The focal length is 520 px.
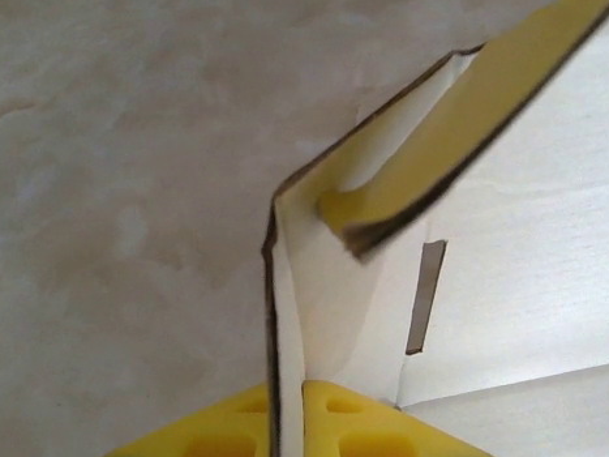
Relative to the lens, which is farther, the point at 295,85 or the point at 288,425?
the point at 295,85

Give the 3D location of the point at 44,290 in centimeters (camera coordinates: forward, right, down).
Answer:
(20.5, -10.5, 2.5)

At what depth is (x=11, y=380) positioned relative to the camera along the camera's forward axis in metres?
0.188

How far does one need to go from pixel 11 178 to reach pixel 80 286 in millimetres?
72

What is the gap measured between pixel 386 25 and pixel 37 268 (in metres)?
0.204

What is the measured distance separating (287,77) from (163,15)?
0.089 metres

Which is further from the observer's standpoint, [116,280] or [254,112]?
[254,112]

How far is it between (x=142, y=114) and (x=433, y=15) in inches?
6.21

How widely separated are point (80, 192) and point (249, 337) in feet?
0.344

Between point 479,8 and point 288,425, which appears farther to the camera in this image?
point 479,8

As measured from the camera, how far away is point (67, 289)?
0.205 metres

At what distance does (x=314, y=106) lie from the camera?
24.2 cm

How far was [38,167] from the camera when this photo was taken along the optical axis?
0.774 feet

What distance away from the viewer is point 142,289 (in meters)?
0.203

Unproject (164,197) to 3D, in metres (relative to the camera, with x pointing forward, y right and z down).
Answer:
(0.223, -0.061, -0.013)

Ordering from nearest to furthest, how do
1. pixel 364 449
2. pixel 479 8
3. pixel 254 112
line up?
pixel 364 449, pixel 254 112, pixel 479 8

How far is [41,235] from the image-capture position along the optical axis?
21.8 centimetres

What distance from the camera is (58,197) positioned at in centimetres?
22.7

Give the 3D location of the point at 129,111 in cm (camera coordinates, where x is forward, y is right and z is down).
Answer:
(24.9, -8.6, -5.7)

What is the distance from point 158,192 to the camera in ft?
0.737

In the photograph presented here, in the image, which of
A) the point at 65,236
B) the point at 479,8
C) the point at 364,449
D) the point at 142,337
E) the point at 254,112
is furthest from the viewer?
the point at 479,8

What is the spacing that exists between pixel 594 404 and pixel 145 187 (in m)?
0.188

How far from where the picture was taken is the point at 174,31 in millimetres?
275
